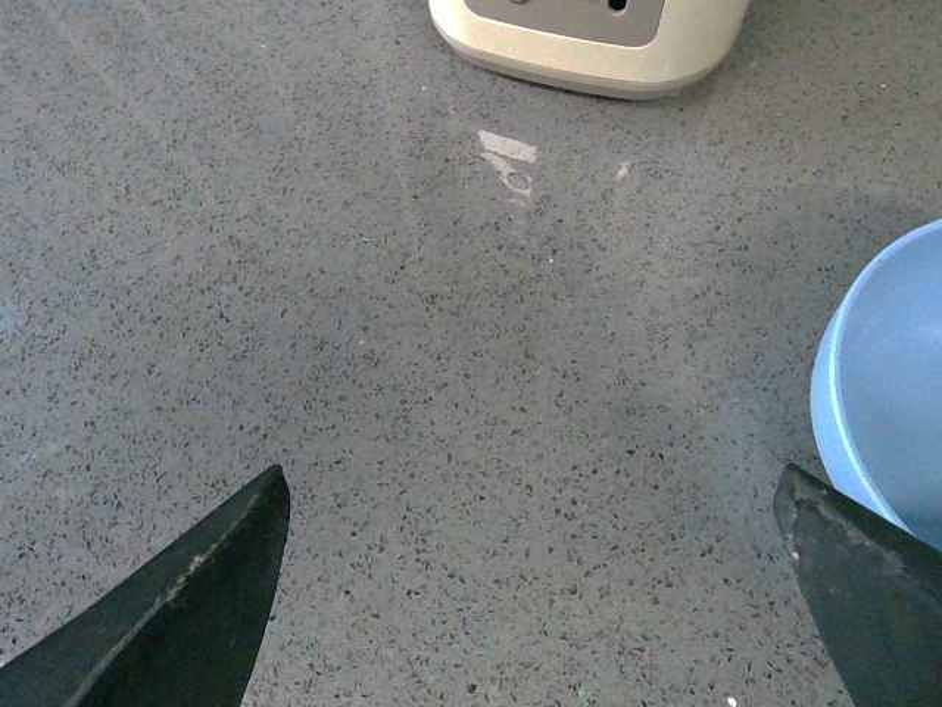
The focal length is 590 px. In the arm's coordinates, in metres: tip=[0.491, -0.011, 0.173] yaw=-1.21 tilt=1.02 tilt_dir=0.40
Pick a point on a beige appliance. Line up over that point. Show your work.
Beige appliance: at (607, 47)
Spot straight below the gripper: (505, 589)
Error right in the image ≈ 0.045 m
Error up in the image ≈ 0.209 m
Image right, in the arm's axes = (cos(yaw), sin(yaw)) = (cos(-1.21), sin(-1.21)) = (0.353, -0.936)
Image up, in the arm's axes = (-sin(yaw), cos(yaw)) = (0.936, 0.353)
Move = error right · image right + error up · image up = 0.045 · (0.353, -0.936) + 0.209 · (0.936, 0.353) = (0.212, 0.032) m
Target = tip + move = (0.491, -0.011) + (0.212, 0.032) = (0.703, 0.021) m
Distance to move = √(0.212² + 0.032²) = 0.214 m
Lined up before the move (within 0.02 m)? 0.214 ≥ 0.02, so no
